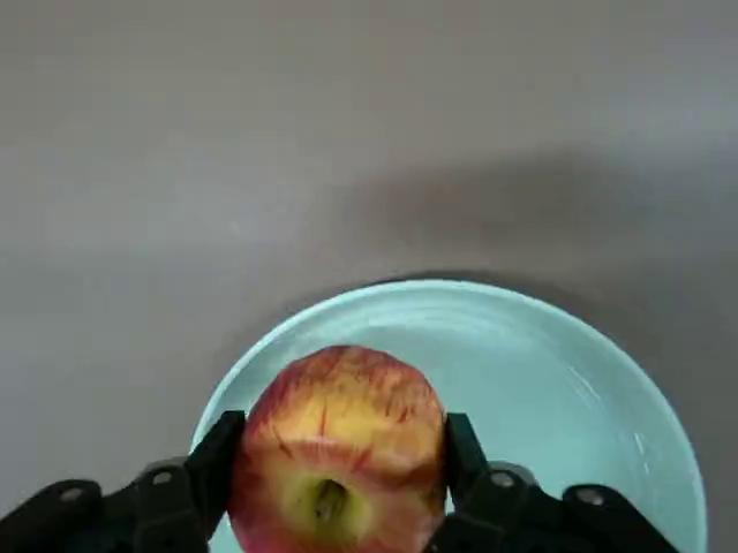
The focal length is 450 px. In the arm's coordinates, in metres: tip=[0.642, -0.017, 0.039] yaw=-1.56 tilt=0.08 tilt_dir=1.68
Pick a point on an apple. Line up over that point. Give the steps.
Apple: at (338, 451)
Where the gripper would land: (347, 427)
Gap right in the picture: about 0.004 m
Gap up in the picture: about 0.013 m (measured parallel to the ground, though from here the point appears below the landing spot)
Picture right, in the arm's axes = (cos(yaw), sin(yaw)) = (cos(-1.56), sin(-1.56)) = (0.011, -1.000)
Picture up, in the arm's axes = (-sin(yaw), cos(yaw)) = (1.000, 0.011)
Move = gap right * picture right + gap up * picture up = 0.004 * (0.011, -1.000) + 0.013 * (1.000, 0.011) = (0.013, -0.004) m
New position = tip + move = (0.642, -0.017) + (0.013, -0.004) = (0.655, -0.021) m
Length of the move = sqrt(0.013^2 + (-0.004)^2) = 0.014 m
Already lined up (within 0.02 m)? 0.014 < 0.02, so yes
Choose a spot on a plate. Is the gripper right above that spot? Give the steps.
Plate: at (552, 391)
Where the gripper would land: (347, 427)
Gap right in the picture: about 0.077 m
Gap up in the picture: about 0.005 m
Picture right, in the arm's axes = (cos(yaw), sin(yaw)) = (cos(-1.56), sin(-1.56)) = (0.011, -1.000)
Picture up, in the arm's axes = (-sin(yaw), cos(yaw)) = (1.000, 0.011)
Move = gap right * picture right + gap up * picture up = 0.077 * (0.011, -1.000) + 0.005 * (1.000, 0.011) = (0.006, -0.077) m
New position = tip + move = (0.642, -0.017) + (0.006, -0.077) = (0.648, -0.094) m
Length of the move = sqrt(0.006^2 + (-0.077)^2) = 0.077 m
Lined up (within 0.02 m)? 0.077 >= 0.02, so no
